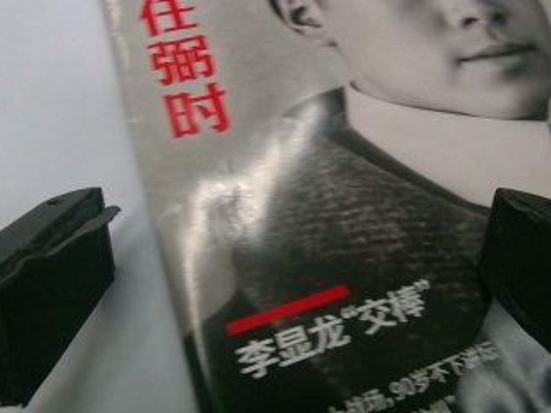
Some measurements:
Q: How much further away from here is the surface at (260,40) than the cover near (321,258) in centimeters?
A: 2.8
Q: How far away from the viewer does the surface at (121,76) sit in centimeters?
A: 12.0
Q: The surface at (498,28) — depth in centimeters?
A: 13.9
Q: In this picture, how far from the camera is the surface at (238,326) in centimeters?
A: 9.3
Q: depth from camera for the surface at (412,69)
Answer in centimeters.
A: 12.9
